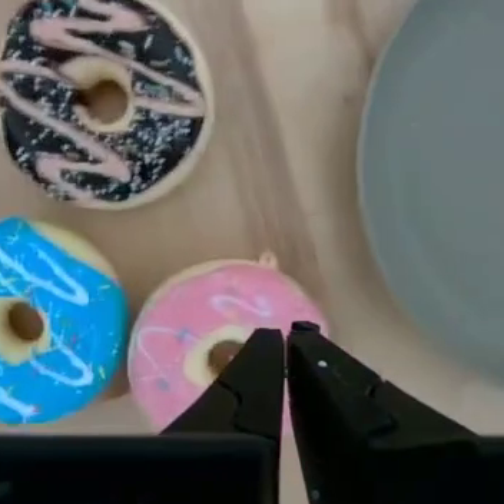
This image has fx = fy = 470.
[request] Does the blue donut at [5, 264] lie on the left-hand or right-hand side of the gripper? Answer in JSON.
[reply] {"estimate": "left"}
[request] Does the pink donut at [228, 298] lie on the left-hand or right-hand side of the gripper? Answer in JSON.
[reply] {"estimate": "left"}
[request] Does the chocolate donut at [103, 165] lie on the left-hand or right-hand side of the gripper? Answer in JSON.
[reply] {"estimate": "left"}
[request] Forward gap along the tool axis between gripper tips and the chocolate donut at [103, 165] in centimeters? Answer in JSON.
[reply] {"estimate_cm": 7.6}
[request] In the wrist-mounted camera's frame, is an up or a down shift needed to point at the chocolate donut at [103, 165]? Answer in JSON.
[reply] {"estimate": "up"}
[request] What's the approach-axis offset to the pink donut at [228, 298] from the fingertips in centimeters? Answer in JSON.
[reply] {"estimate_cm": 7.1}
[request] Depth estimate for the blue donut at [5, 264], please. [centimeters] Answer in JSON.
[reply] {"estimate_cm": 17.4}
